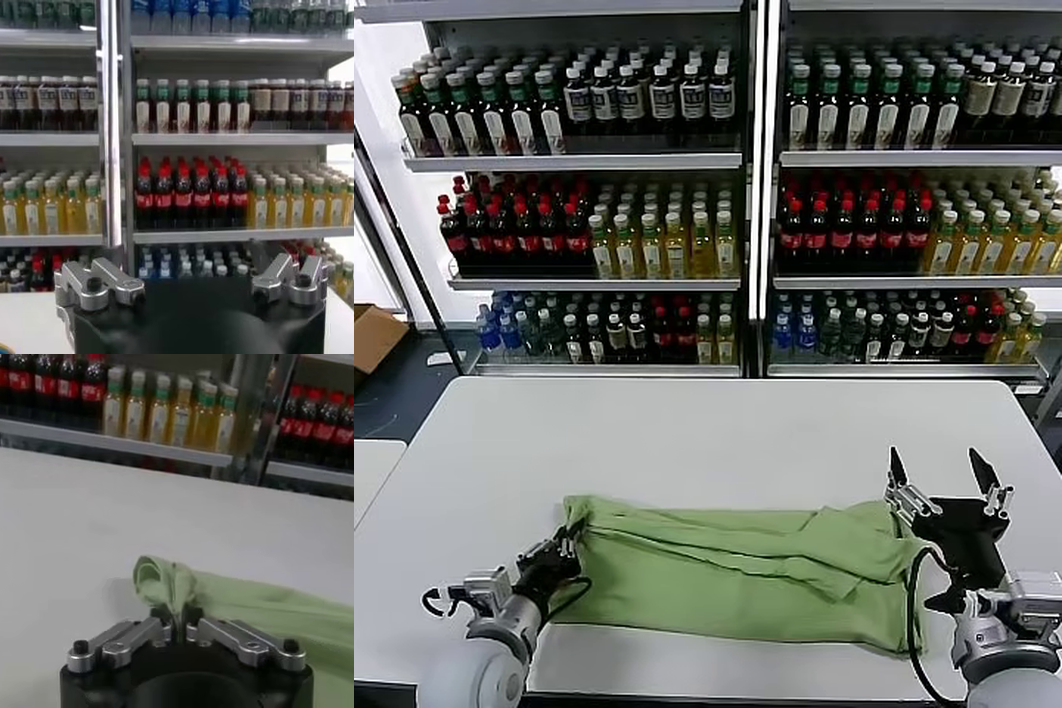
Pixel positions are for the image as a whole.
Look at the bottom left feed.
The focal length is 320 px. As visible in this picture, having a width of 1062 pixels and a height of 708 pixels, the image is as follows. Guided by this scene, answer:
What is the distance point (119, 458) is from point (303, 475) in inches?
26.71

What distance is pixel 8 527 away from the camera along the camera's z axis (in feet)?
0.98

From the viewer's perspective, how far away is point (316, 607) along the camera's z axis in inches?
10.68

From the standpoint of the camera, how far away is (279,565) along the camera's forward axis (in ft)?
1.11

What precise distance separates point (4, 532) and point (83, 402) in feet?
2.60

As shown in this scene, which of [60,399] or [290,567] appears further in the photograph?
[60,399]

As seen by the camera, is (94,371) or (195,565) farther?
(94,371)

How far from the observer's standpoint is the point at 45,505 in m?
0.35

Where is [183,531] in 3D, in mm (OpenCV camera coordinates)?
(7, 1, 365)

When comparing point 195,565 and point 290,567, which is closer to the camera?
point 195,565

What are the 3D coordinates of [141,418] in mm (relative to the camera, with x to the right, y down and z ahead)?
(-115, -351, 997)

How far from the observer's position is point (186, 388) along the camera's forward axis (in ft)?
3.23

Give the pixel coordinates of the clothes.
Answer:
(165, 583)

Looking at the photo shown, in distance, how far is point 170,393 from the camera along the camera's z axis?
100.6 centimetres

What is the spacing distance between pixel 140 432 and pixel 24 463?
0.61 metres

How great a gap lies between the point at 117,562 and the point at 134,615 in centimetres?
6.3

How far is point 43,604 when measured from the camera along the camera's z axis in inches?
8.81

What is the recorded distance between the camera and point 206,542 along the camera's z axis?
0.35 metres
